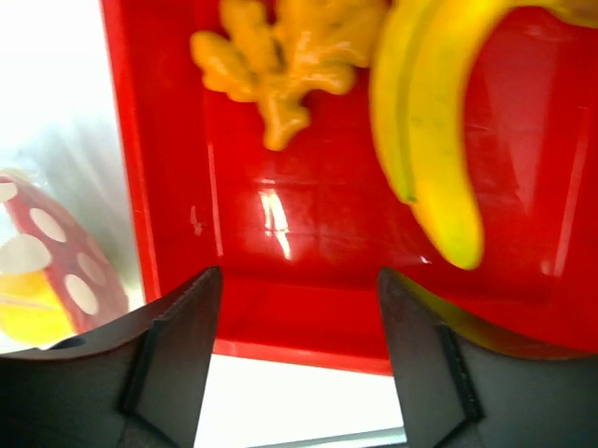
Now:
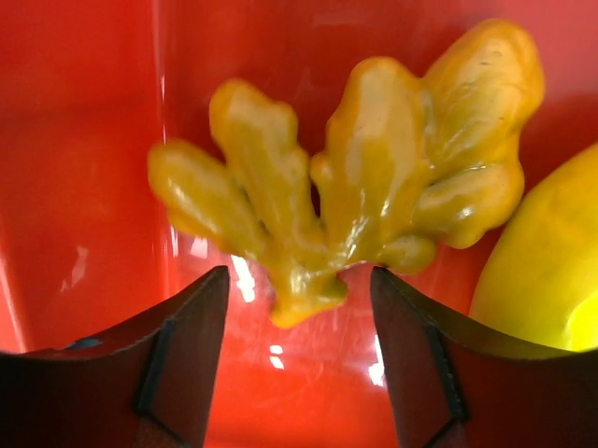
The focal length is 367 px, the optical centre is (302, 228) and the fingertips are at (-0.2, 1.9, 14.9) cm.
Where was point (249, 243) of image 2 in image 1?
[246, 87]
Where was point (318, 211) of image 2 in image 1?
[280, 58]
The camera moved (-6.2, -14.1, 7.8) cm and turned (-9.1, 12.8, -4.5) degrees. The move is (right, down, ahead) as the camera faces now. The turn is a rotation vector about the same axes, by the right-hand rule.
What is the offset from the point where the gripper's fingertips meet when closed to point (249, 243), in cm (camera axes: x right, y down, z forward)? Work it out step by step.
Same point in image 1: (246, 87)
Lens distortion: small
Corrected for the turn = (246, 87) rotated by (9.1, -12.8, 4.5) degrees = (165, -5)
Shift in y = -5 - 243 = -248 px
Pixels from centre = -5 - 228 = -233 px
Depth = (focal length · move down - pixels from centre · move ahead) / shift = (367 · (-14.1) - (-233) · 7.8) / (-248) = (-5174.7 - (-1817.4)) / (-248) = -3357.3 / (-248) = 13.5 cm
Right of the camera = (x - centre x) · depth / focal length = (249 - 302) · 13.5 / 367 = -1.9 cm
Down from the camera = (y - centre y) · depth / focal length = (243 - 228) · 13.5 / 367 = 0.6 cm
Offset = (right, down, depth) - fingertips = (-1.9, 0.6, 13.5) - (-0.2, 1.9, 14.9) = (-1.7, -1.3, -1.4) cm
Is that point where the fingertips would close? no
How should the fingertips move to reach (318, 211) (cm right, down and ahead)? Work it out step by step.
Same point in image 1: (280, 58)
Lens distortion: small
Corrected for the turn = (280, 58) rotated by (9.1, -12.8, 4.5) degrees = (207, -32)
Shift in y = -32 - 211 = -243 px
Pixels from centre = -32 - 228 = -260 px
Depth = (focal length · move down - pixels from centre · move ahead) / shift = (367 · (-14.1) - (-260) · 7.8) / (-243) = (-5174.7 - (-2028)) / (-243) = -3146.7 / (-243) = 12.9 cm
Right of the camera = (x - centre x) · depth / focal length = (318 - 302) · 12.9 / 367 = 0.6 cm
Down from the camera = (y - centre y) · depth / focal length = (211 - 228) · 12.9 / 367 = -0.6 cm
Offset = (right, down, depth) - fingertips = (0.6, -0.6, 12.9) - (-0.2, 1.9, 14.9) = (0.8, -2.5, -2.0) cm
Is that point where the fingertips would close? no
